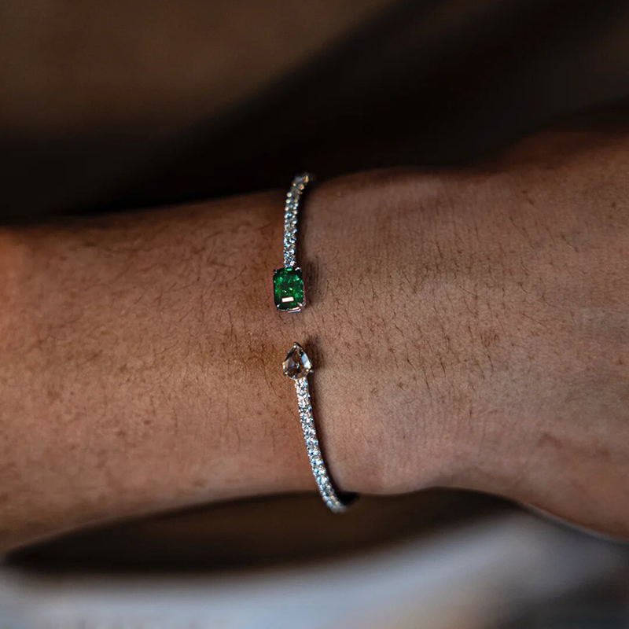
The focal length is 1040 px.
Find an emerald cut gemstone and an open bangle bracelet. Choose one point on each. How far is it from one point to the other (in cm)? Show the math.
Emerald cut gemstone: at (288, 289), depth ~ 18.1 cm
Open bangle bracelet: at (296, 354), depth ~ 18.0 cm
Offset across the image ~ 1.1 cm
Depth offset = 18.1 - 18.0 = 0.1 cm
Distance = sqrt(offset across the image**2 + depth offset**2) = sqrt(1.1**2 + 0.1**2) = 1.1 cm
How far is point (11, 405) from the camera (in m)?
0.186
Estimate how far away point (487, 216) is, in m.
0.188
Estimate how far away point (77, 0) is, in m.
0.197
